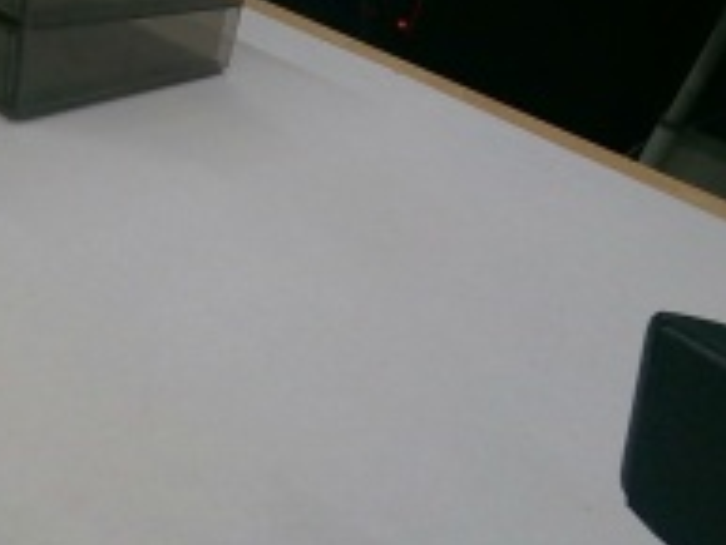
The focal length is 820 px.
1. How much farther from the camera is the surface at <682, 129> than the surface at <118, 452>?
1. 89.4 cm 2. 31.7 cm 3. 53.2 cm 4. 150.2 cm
4.
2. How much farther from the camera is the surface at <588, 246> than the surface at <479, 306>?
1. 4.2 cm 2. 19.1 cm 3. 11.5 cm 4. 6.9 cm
4.
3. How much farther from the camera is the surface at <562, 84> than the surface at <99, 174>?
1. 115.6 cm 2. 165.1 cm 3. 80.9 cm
2.
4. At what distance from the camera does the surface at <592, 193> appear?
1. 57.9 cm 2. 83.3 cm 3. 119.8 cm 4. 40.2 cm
4.
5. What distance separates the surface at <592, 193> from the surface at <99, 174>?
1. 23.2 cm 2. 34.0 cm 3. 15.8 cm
1.
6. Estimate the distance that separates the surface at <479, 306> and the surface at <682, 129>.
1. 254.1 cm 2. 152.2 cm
2.
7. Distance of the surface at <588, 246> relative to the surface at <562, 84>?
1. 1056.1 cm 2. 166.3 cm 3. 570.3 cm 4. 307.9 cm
2.
